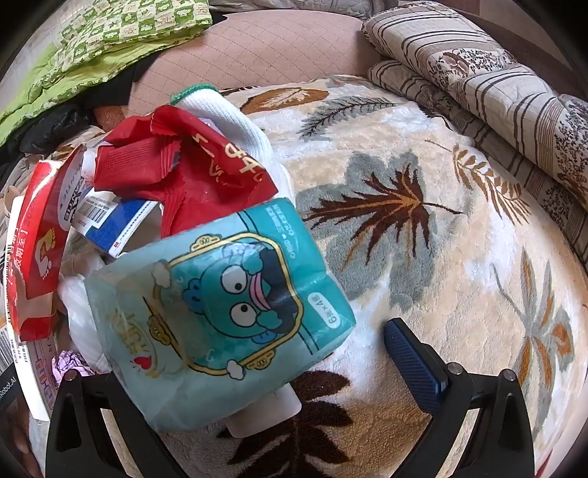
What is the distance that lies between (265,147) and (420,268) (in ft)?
0.362

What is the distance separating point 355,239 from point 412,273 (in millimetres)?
41

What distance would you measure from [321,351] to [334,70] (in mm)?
560

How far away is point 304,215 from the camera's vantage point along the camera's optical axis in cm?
14.7

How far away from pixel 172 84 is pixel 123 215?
0.431 metres

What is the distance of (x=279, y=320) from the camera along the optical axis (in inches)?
2.48

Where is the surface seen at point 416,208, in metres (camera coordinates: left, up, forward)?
(-0.096, 0.035, 0.151)

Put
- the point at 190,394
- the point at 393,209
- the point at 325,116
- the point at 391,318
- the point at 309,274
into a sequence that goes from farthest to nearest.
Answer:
the point at 325,116, the point at 393,209, the point at 391,318, the point at 309,274, the point at 190,394

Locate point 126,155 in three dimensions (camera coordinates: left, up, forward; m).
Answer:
(0.072, 0.043, 0.073)

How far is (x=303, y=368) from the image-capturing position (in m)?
0.061

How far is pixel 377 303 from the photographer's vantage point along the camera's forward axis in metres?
0.110

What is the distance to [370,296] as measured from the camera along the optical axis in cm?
11.2

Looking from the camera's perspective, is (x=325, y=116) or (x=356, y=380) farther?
(x=325, y=116)

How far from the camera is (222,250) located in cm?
6.2

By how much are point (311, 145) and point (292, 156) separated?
0.027m

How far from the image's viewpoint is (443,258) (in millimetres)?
124

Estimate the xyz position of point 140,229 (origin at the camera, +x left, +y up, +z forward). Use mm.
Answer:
(64, 11, 81)

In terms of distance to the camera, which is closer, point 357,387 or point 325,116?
point 357,387

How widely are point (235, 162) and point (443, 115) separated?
421mm

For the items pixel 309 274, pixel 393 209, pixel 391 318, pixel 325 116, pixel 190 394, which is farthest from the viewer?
pixel 325 116

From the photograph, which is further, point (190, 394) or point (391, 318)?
point (391, 318)

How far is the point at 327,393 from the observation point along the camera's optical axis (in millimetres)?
84

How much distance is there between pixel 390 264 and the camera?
0.123m
